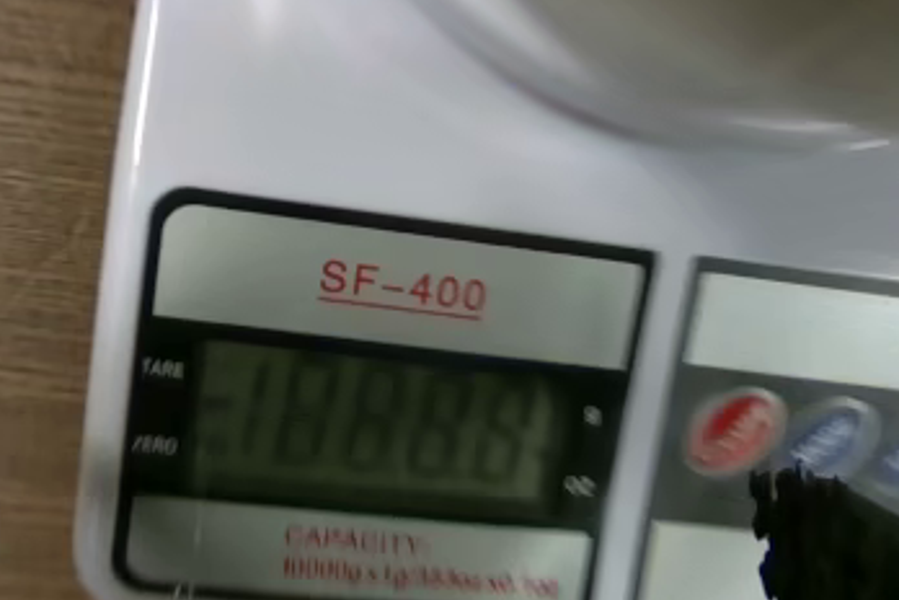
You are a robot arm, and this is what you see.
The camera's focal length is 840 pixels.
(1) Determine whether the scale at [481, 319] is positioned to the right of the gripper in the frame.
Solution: yes
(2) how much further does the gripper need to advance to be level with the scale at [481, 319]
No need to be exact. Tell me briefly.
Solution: Something like 1 inch.
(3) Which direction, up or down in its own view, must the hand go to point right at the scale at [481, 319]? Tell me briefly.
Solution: Up in the wrist-cam view.
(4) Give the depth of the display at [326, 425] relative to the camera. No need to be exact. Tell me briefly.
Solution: 4 inches, roughly.
